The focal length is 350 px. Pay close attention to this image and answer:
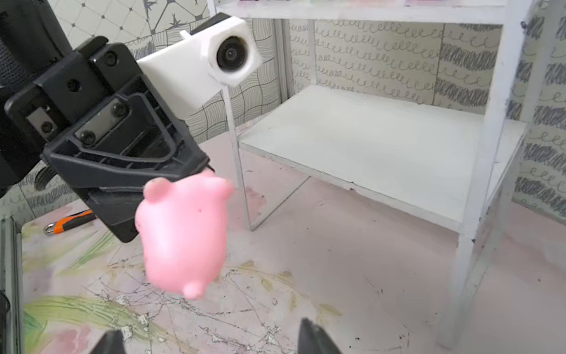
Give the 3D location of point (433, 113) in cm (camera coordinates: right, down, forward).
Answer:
(18.9, -8.0, 50.2)

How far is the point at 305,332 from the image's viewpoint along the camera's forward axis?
99 mm

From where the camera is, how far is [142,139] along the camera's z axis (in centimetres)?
17.5

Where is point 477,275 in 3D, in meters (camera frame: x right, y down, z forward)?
(0.235, 0.113, 0.513)

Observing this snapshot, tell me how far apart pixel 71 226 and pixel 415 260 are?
22.77 inches

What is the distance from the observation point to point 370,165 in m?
0.425

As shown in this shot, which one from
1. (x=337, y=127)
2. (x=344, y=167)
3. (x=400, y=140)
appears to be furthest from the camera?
(x=337, y=127)

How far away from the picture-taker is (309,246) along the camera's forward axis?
0.558 meters

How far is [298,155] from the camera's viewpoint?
1.475ft

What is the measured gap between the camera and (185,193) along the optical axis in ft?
0.389

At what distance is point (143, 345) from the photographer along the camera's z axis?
43.6cm

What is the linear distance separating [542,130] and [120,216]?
0.597 m

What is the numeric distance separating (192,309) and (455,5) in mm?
427

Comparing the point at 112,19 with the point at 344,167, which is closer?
the point at 344,167

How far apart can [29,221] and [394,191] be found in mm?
671

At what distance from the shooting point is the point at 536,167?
1.964 feet

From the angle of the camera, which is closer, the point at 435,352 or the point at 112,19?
the point at 435,352

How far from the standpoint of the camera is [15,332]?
0.446 metres

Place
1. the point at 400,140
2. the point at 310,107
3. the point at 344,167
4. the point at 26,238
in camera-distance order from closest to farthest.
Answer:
the point at 344,167 < the point at 400,140 < the point at 310,107 < the point at 26,238

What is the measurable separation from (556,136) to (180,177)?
0.590 meters

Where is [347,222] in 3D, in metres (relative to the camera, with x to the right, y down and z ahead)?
(0.095, 0.066, 0.595)

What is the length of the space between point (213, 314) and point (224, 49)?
36.2cm

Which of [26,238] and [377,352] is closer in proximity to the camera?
[377,352]
